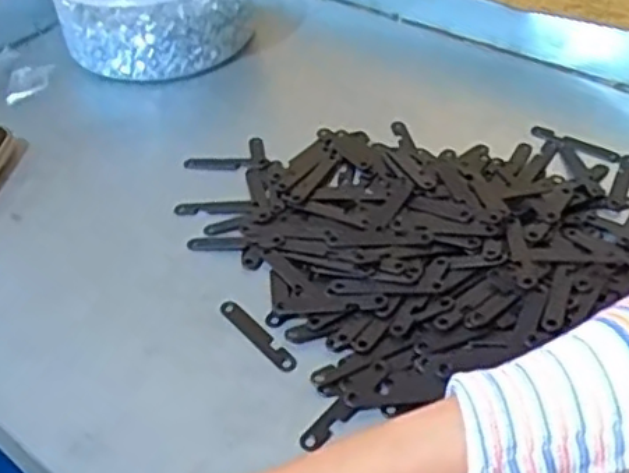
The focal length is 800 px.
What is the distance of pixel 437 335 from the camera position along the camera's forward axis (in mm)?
358

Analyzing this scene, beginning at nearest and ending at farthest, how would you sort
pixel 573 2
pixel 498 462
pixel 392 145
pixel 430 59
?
1. pixel 498 462
2. pixel 392 145
3. pixel 430 59
4. pixel 573 2

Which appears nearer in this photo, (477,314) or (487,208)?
(477,314)

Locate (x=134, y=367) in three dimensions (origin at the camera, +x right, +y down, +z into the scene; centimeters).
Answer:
(-8.1, 5.9, 35.8)

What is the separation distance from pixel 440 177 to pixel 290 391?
0.148 m

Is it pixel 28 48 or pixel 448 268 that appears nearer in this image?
pixel 448 268

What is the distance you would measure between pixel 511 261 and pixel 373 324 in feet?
0.241

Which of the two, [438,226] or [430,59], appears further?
[430,59]

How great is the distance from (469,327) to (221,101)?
261 mm

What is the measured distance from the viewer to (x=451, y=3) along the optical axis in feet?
1.839

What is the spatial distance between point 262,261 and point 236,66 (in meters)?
0.219

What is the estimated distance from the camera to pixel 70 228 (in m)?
0.434

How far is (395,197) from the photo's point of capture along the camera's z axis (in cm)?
41.8

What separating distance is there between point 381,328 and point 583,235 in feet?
0.388

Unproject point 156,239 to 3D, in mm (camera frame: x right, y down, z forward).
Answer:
(-84, 1, 426)

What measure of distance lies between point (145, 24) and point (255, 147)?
4.83 inches

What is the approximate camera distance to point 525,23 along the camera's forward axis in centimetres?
52.7

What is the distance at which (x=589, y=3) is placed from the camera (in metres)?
1.271

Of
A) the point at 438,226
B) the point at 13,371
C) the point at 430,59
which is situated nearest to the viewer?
the point at 13,371

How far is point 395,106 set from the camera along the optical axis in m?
0.507

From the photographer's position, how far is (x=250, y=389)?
34.9 cm

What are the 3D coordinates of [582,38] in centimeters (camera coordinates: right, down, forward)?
(17.1, -12.7, 51.5)

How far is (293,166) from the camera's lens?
46.0 centimetres
